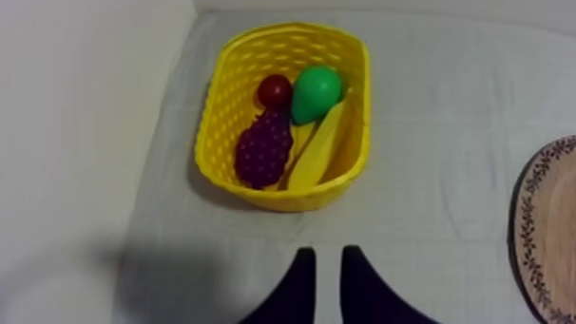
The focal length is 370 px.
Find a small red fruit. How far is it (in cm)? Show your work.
Pixel: (276, 88)
Edge pixels: (258, 91), (292, 91)
Span in pixels = 292 - 258 = 34 px
Real span ≈ 4.6 cm
Distance = focal length × real span / span in pixels = 370 × 4.6 / 34 = 50.1 cm
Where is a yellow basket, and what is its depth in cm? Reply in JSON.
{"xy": [276, 48], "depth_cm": 47.3}
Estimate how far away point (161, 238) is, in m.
0.457
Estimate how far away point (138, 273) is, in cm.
43.6
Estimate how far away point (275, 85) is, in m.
0.486
